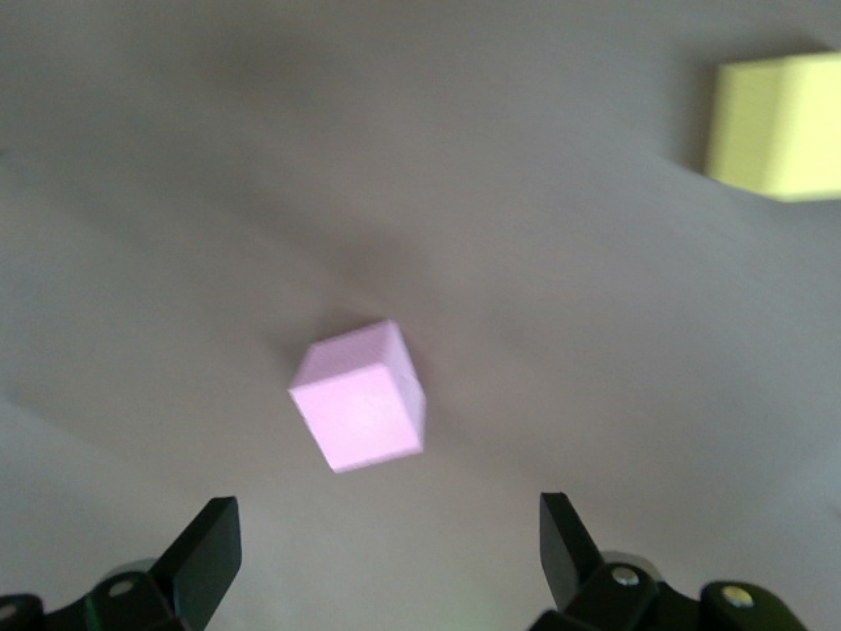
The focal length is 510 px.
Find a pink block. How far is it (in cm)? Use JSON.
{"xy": [358, 398], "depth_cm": 29.3}
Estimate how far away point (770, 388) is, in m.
0.35
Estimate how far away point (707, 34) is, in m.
0.27
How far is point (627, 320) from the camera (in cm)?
33.2
